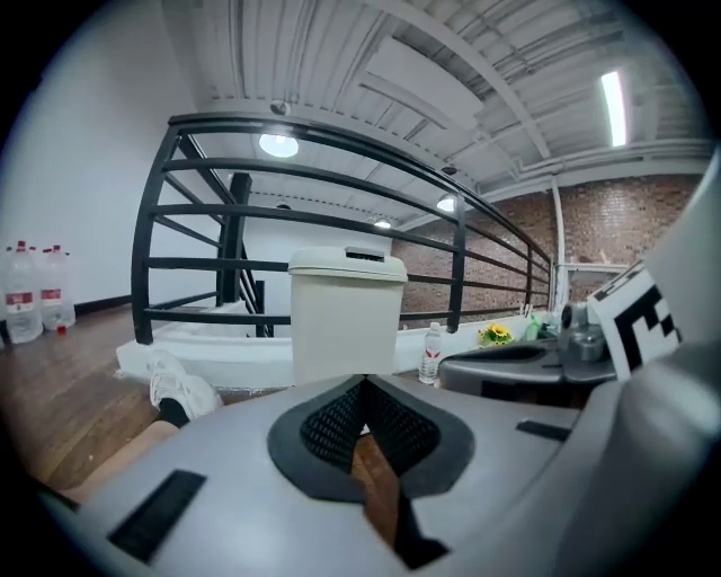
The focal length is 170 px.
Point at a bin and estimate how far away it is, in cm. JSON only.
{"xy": [344, 311], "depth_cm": 24.8}
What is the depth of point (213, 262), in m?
0.429
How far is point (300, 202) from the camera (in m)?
4.662
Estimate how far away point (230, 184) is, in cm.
121.7
